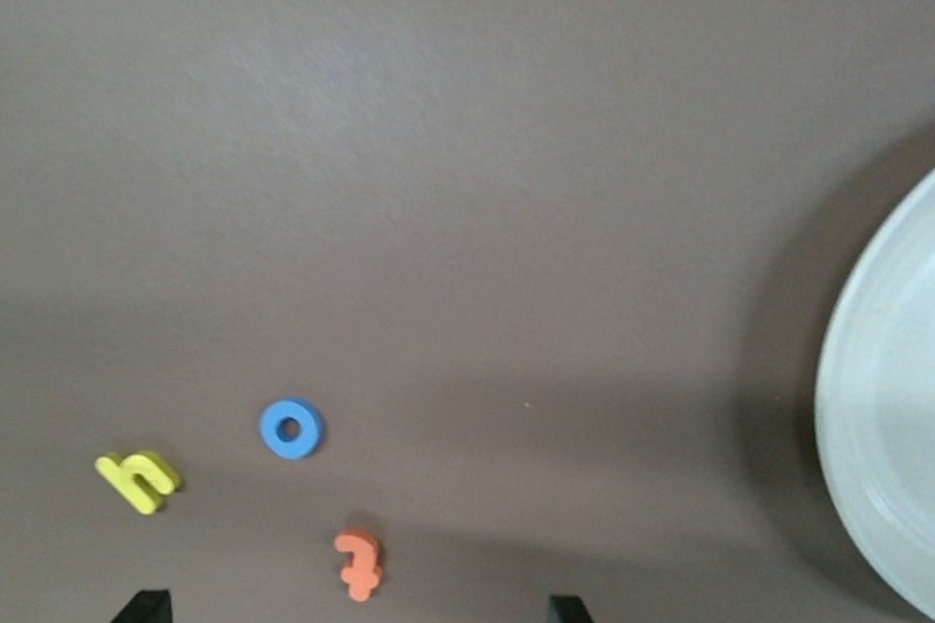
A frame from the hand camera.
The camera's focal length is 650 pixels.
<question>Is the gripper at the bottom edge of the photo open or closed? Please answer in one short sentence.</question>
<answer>The gripper is open.</answer>
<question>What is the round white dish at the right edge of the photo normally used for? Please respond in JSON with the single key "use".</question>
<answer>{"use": "holding or serving food"}</answer>
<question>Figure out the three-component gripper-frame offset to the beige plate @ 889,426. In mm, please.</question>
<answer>187 millimeters right; 33 millimeters up; 71 millimeters forward</answer>
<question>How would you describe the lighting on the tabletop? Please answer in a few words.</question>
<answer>Dim and uneven, with soft shadows.</answer>
